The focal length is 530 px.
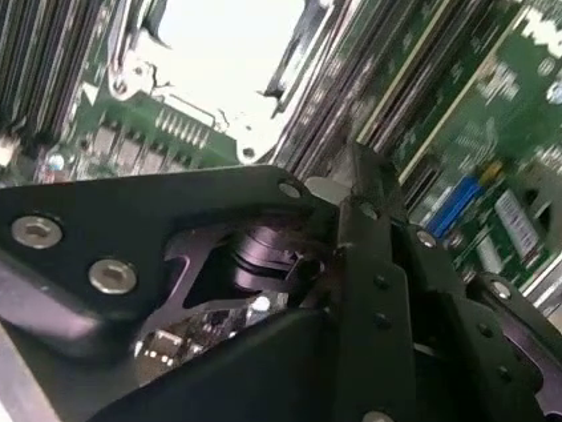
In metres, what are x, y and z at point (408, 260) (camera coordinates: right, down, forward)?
(0.030, 0.011, 0.121)

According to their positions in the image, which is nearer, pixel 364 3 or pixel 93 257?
pixel 93 257

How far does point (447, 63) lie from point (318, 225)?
10.1 centimetres

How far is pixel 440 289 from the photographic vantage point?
0.361 ft

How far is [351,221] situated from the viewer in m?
0.120

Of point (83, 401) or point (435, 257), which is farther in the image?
point (435, 257)

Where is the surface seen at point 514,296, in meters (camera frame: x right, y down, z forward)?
(0.056, 0.020, 0.121)

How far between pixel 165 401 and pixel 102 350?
1.3 centimetres

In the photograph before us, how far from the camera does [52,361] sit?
7.2 cm

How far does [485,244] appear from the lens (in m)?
0.183

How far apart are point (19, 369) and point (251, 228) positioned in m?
0.051

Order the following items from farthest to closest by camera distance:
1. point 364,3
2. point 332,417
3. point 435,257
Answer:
point 364,3 → point 435,257 → point 332,417

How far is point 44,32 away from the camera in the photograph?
20.0 cm

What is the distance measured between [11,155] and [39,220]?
15.4cm

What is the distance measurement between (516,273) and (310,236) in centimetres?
8.0

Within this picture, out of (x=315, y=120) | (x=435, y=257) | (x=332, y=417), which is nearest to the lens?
(x=332, y=417)

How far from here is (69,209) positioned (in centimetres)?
8.4

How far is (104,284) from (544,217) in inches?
5.60

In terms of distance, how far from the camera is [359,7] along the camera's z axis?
0.603 ft

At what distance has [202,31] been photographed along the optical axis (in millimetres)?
190

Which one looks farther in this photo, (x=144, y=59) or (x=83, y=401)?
(x=144, y=59)

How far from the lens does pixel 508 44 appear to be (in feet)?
0.611

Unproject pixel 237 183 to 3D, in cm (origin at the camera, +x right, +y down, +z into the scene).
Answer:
(-0.9, -0.6, 11.2)
